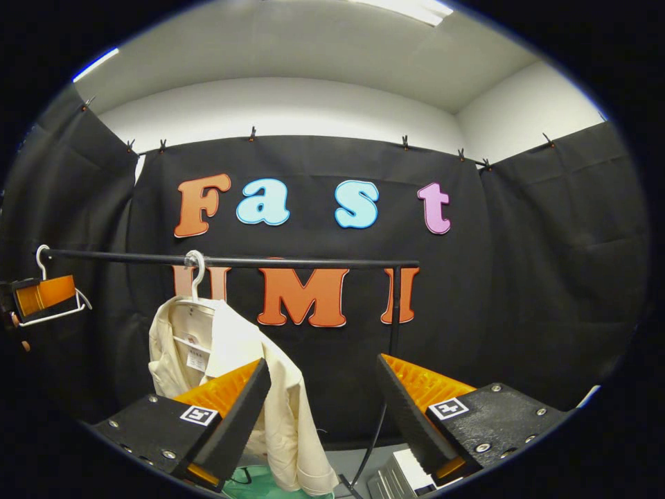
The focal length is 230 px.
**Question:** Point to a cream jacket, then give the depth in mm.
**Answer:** 231,360, 232 mm

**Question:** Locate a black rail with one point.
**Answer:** 258,262

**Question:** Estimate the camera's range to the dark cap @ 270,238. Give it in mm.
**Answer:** I don't see a dark cap.

